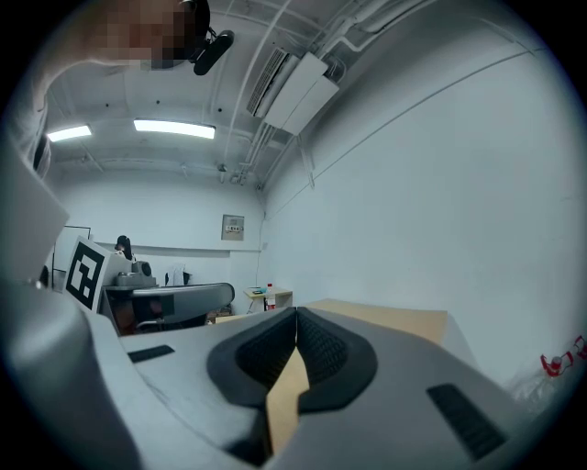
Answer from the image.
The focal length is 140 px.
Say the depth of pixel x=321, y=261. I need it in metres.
Around 1.475 m
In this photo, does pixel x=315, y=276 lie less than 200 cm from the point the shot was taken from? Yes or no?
Yes
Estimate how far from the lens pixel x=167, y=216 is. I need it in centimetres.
Around 215.3 cm
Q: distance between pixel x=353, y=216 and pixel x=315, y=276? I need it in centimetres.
Around 78.0 cm
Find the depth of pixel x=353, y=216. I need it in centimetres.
Around 116.2 cm
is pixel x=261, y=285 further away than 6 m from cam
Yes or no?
No
